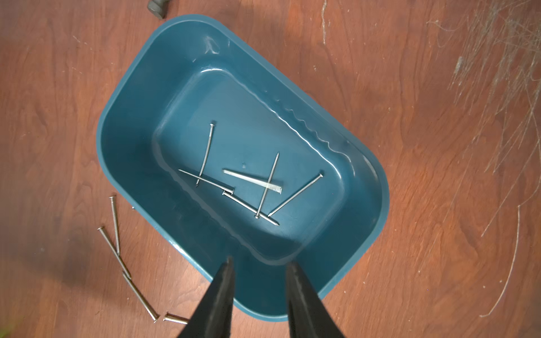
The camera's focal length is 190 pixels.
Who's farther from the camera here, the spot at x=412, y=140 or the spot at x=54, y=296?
I'd go with the spot at x=54, y=296.
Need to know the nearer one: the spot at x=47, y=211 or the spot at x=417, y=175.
That's the spot at x=417, y=175.
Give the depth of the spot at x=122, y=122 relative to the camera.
Around 18.6 cm.
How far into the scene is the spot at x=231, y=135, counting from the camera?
Close to 22.1 cm.
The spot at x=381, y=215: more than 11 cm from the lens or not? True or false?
True
